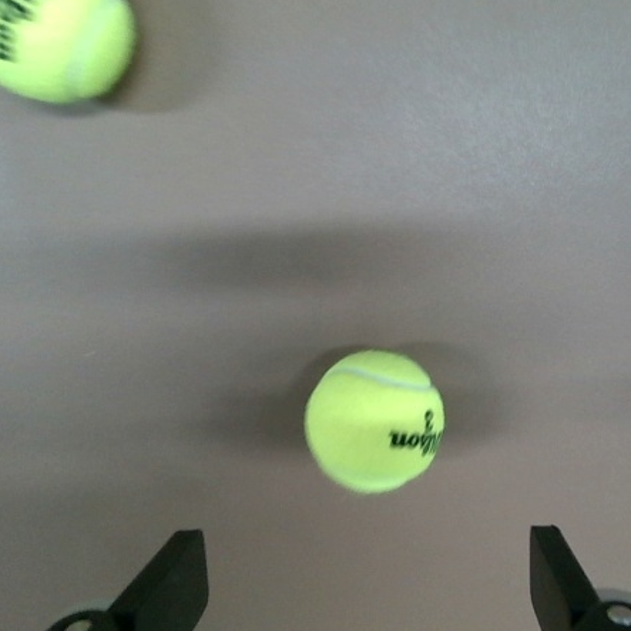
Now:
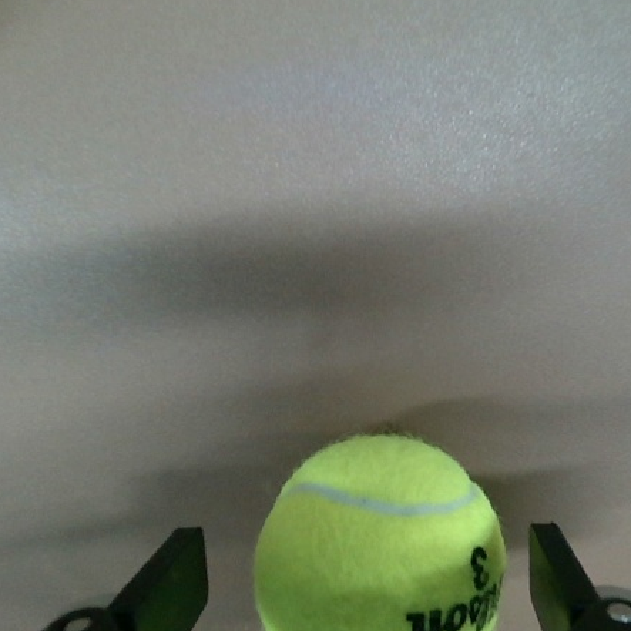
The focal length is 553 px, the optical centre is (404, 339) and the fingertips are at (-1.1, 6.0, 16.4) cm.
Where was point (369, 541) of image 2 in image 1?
[374, 396]
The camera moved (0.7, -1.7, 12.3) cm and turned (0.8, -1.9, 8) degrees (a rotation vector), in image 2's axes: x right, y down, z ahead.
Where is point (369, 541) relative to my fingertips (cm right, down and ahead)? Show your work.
In image 1: (374, 396)
Lens distortion: small
With the camera's turn undone = (374, 396) rotated by (-0.8, 1.9, -8) degrees = (401, 406)
Disparity in y = 406 - 541 = -135 px
Pixels from centre = 406 - 339 = 67 px
Depth = (focal length * move down - pixels from centre * move ahead) / disparity = (553 * (-1.7) - 67 * 12.3) / (-135) = (-940.1 - 824.1) / (-135) = -1764.2 / (-135) = 13.1 cm
Right of the camera = (x - centre x) * depth / focal length = (369 - 404) * 13.1 / 553 = -0.8 cm
Down from the camera = (y - centre y) * depth / focal length = (541 - 339) * 13.1 / 553 = 4.8 cm
From the fingertips = (right, down, depth) - fingertips = (-0.8, 4.8, 13.1) - (-1.1, 6.0, 16.4) = (0.3, -1.2, -3.3) cm
If I closed now, would that point be between the fingertips? maybe
